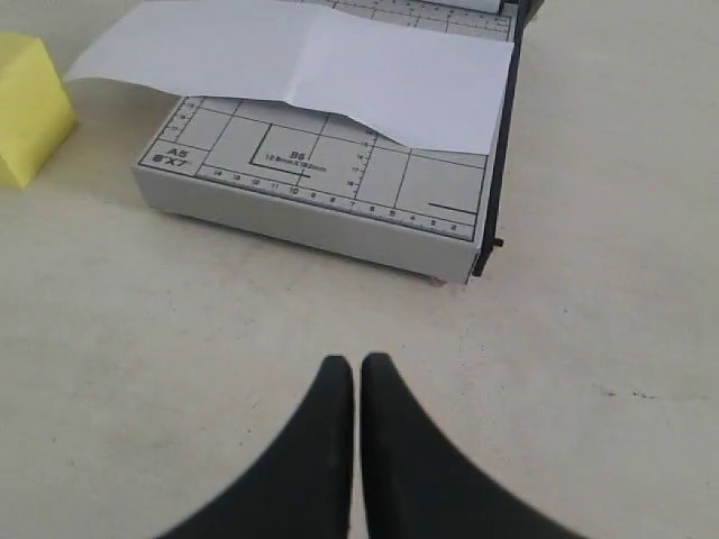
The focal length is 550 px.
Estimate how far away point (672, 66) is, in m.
0.411
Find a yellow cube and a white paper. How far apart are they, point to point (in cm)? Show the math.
Yellow cube: pixel (38, 117), depth ≈ 31.5 cm
White paper: pixel (422, 87), depth ≈ 32.5 cm
Gap across the image ≈ 21.9 cm
Depth gap = 32.5 - 31.5 = 1.0 cm
Distance = sqrt(gap across the image^2 + depth gap^2) = sqrt(21.9^2 + 1.0^2) = 21.9 cm
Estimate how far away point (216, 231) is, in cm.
30.3
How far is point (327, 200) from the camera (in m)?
0.269
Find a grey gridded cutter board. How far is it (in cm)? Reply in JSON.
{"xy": [303, 176], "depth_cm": 27.9}
